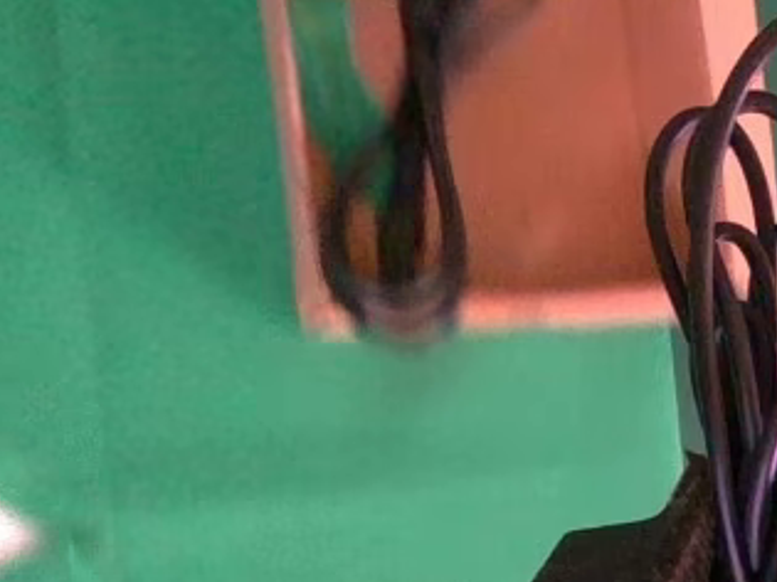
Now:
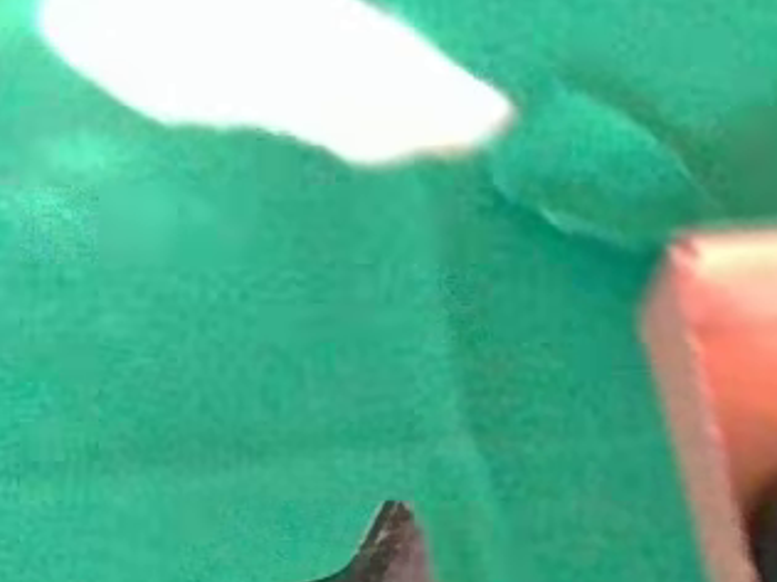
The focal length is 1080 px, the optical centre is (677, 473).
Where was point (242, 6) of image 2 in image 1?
out of view
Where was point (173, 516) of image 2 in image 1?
out of view
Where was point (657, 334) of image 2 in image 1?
out of view
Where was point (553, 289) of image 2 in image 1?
out of view
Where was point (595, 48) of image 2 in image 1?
out of view
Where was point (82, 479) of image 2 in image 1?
out of view
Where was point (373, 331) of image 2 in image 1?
out of view
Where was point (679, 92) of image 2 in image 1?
out of view
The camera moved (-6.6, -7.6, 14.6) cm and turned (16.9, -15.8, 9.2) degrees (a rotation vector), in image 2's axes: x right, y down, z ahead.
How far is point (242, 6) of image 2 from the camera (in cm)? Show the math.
Match in image 1: out of view, so can't triangulate
Depth by eye: about 37.7 cm
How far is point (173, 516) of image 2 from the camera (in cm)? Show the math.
Match in image 1: out of view, so can't triangulate
Depth by eye: about 29.2 cm
